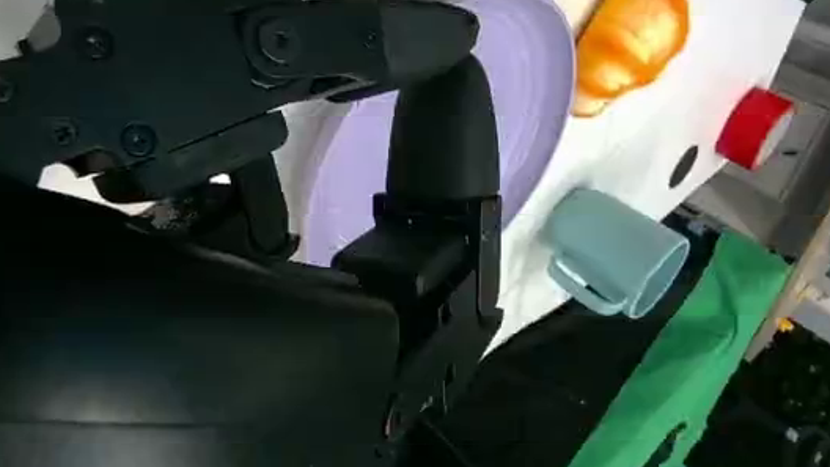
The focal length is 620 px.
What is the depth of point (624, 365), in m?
0.96
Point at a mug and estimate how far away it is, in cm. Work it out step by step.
Location: (616, 252)
Opposite edges: (546, 223), (668, 289)
Span in the image = √((668 − 546)² + (289 − 223)²) = 139 px
True span ≈ 11.4 cm
Distance from the camera = focal length × true span ÷ span in the image = 620 × 11.4 ÷ 139 = 50.8 cm
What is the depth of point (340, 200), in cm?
31.9
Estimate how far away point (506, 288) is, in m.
0.53
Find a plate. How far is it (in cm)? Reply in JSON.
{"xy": [527, 102], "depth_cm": 37.7}
